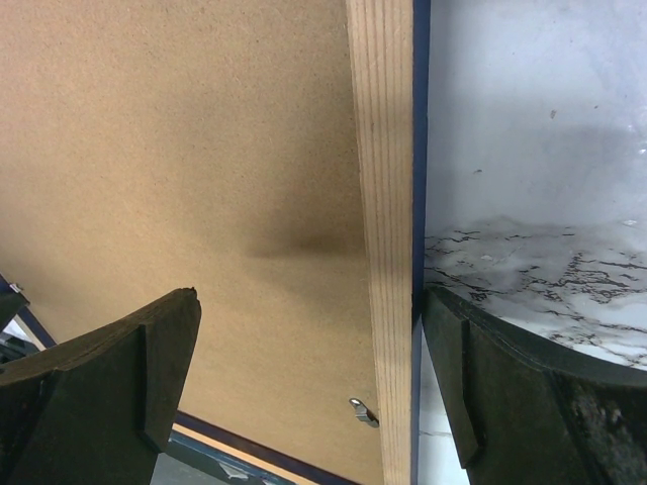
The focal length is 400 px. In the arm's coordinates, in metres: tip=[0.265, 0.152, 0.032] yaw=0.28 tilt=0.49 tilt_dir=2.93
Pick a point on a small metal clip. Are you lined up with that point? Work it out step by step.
Small metal clip: at (362, 413)
Spot straight below the gripper: (323, 278)
Offset right in the image ≈ 0.021 m
Offset up in the image ≈ -0.086 m
Image right, in the arm's axes = (cos(yaw), sin(yaw)) = (cos(0.28), sin(0.28)) = (0.961, 0.276)
Image up, in the arm's axes = (-sin(yaw), cos(yaw)) = (-0.276, 0.961)
Move = offset right × image right + offset up × image up = 0.021 × (0.961, 0.276) + (-0.086) × (-0.276, 0.961) = (0.044, -0.077) m
Goal = tip + move = (0.265, 0.152) + (0.044, -0.077) = (0.309, 0.075) m
Length of the move = √(0.044² + (-0.077)²) = 0.089 m
Lined up (within 0.02 m)? 0.089 ≥ 0.02, so no
